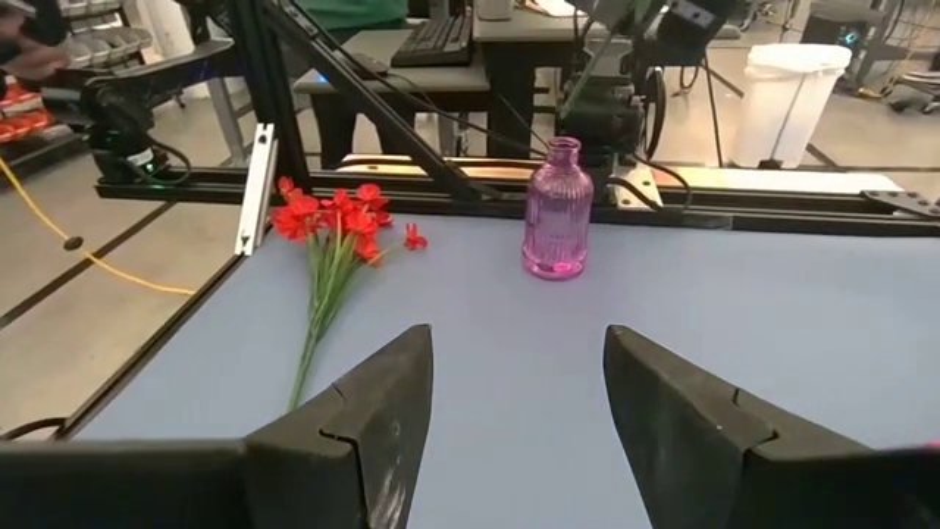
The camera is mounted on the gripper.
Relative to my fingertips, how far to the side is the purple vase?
The off-center distance of the purple vase from the gripper centerline is 6.3 centimeters to the right.
